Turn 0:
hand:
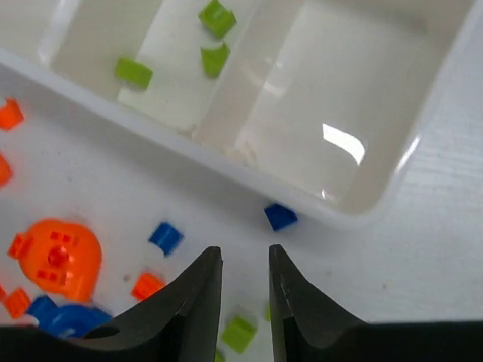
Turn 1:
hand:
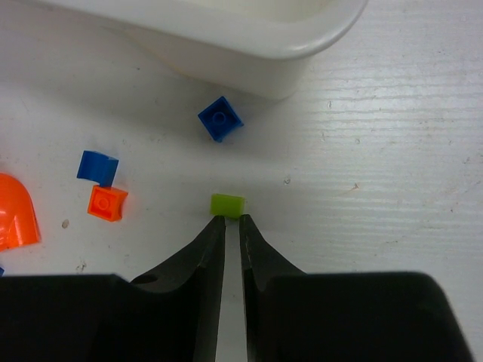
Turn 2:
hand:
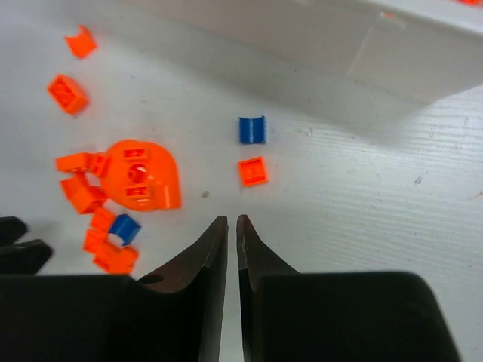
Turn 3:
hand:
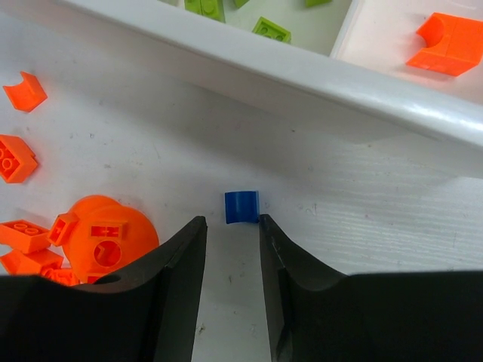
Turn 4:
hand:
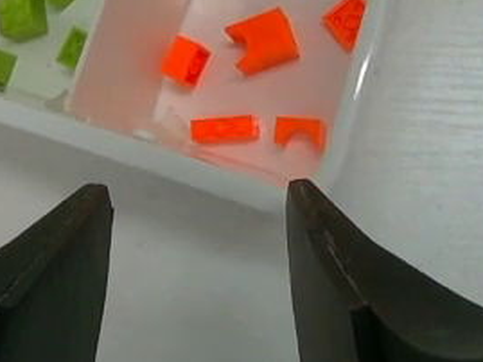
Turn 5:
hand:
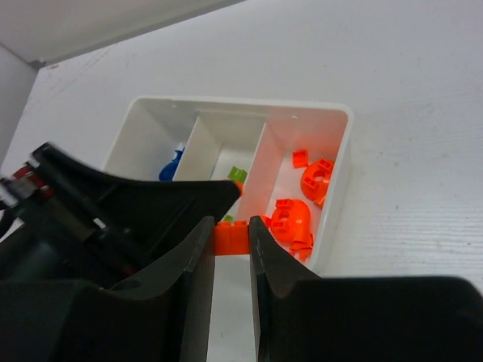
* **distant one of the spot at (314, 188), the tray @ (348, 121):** the spot at (314, 188)
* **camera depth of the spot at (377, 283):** 3.4 cm
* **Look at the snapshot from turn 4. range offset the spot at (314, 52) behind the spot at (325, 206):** 13.6 cm
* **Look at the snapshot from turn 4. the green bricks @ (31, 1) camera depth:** 28.4 cm
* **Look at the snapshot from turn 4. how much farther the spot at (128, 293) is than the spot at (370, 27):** 11.1 cm
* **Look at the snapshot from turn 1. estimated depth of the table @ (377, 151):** 14.0 cm
